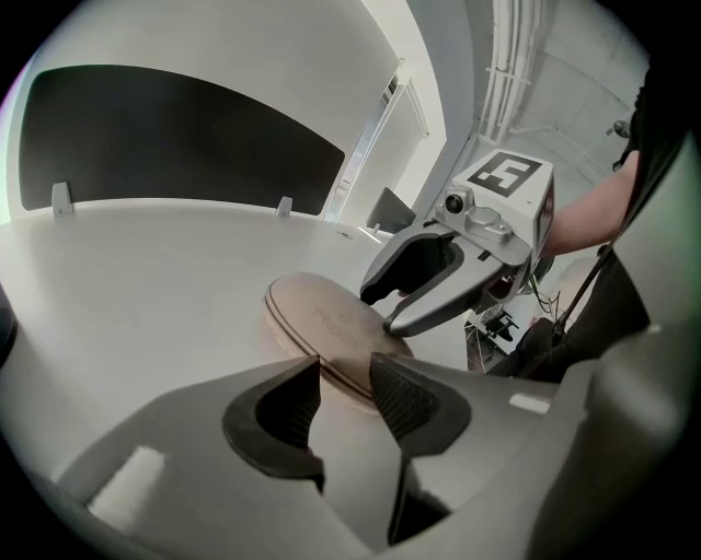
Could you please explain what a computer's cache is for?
A cache keeps frequently used data close at hand so the computer can get to it faster.
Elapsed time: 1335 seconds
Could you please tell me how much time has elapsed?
1335 seconds
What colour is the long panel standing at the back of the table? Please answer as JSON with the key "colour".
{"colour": "black"}
How far does the camera sit from the case at 319,323 in cm?
11.0
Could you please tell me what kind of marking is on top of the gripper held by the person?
It has a black and white square marker, like a blocky printed code.
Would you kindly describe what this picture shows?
A fisheye view shows two grippers with dark-lined jaws around a rounded zip-up case on a white table, with a person's arm at the right and a dark panel behind the table.
